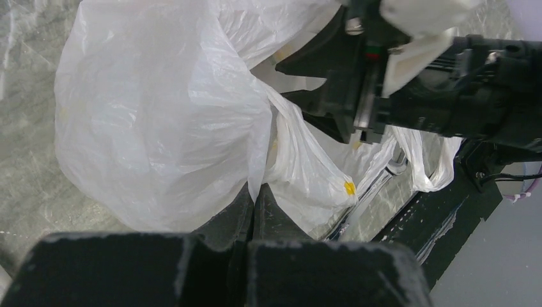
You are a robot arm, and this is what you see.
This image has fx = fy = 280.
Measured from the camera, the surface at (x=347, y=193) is 160 mm away.
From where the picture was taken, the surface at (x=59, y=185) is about 251 mm away.
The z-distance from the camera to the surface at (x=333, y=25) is 175 mm.
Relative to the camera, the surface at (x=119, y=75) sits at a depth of 189 mm.
